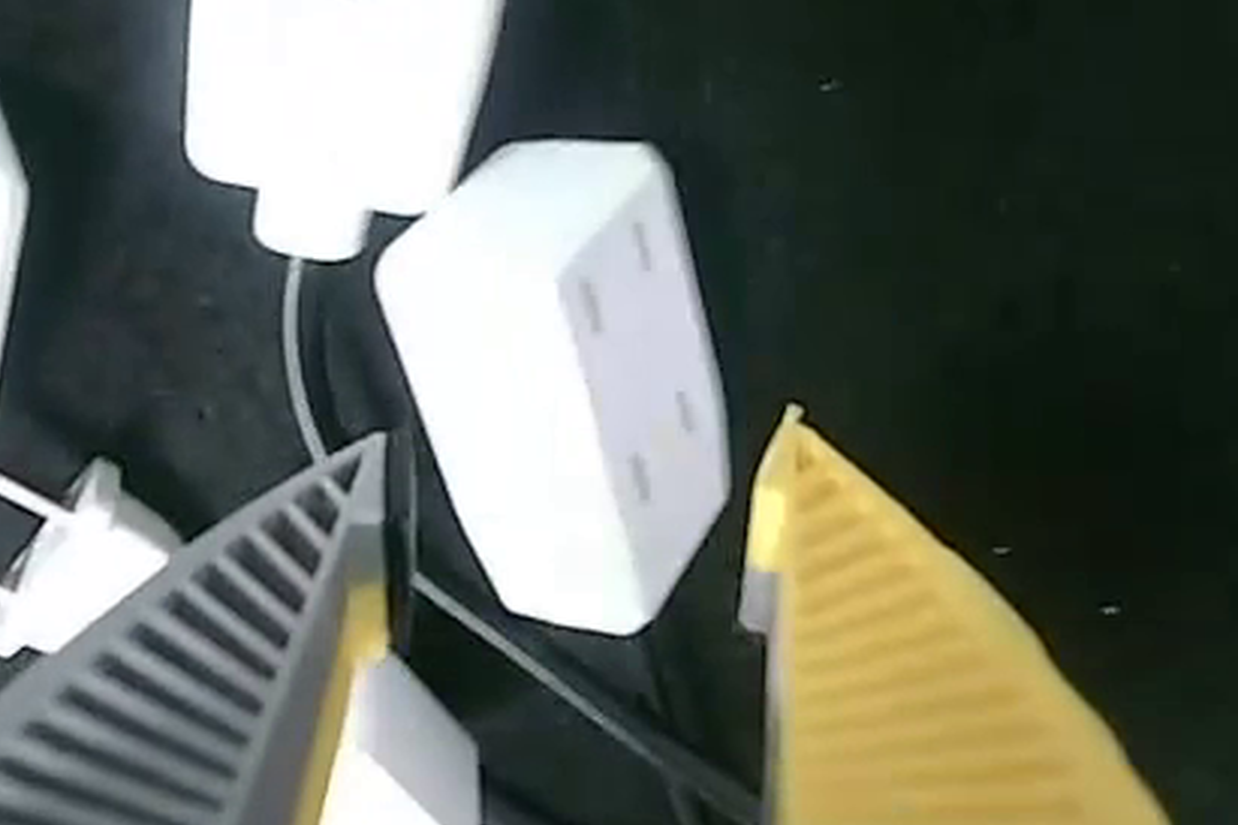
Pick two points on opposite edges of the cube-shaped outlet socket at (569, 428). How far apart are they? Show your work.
Physical size ≈ 5.4 cm
Edge pixels: (503, 145), (619, 637)
Size in pixels = √((619 − 503)² + (637 − 145)²) = 505 px
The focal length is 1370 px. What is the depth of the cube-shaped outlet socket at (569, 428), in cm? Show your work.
Distance from the camera = focal length × physical size ÷ size in pixels = 1370 × 5.4 ÷ 505 = 14.6 cm
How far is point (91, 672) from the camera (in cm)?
9.6
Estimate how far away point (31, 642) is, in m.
0.16
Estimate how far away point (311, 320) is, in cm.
16.3
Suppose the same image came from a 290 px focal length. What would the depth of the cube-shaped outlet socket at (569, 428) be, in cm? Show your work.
Distance from the camera = focal length × physical size ÷ size in pixels = 290 × 5.4 ÷ 505 = 3.1 cm
